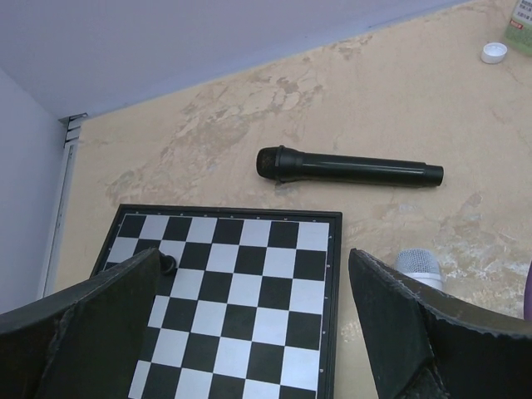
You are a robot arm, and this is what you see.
Question: If the robot was trying to centre the white microphone at (414, 262), did its aim overshoot to the left?
Answer: yes

Question: Does the white microphone at (414, 262) lie within pixel columns width / 2 to width?
Answer: yes

